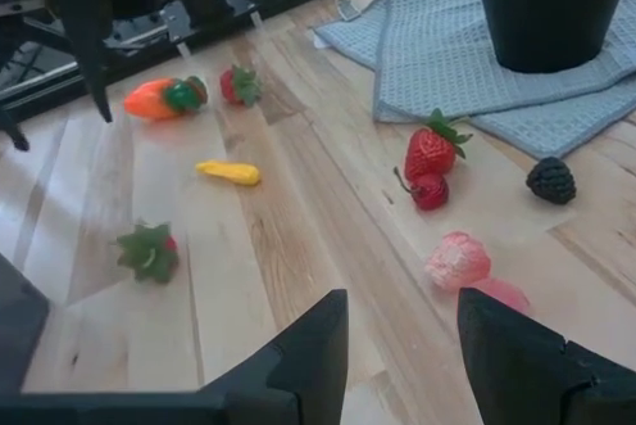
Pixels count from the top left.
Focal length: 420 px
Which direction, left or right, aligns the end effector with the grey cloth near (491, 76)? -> right
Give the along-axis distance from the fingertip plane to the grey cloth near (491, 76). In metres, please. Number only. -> 0.265
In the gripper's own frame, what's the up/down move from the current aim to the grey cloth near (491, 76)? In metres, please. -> 0.055 up
